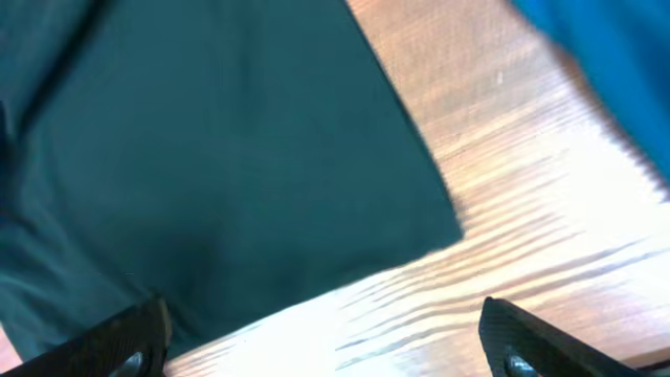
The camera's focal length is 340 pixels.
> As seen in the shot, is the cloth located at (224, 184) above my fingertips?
yes
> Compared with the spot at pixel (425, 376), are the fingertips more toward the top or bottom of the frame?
top
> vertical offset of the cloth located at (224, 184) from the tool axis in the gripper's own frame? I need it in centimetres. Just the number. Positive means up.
-5.4
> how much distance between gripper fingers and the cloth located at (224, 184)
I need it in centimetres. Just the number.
23.5
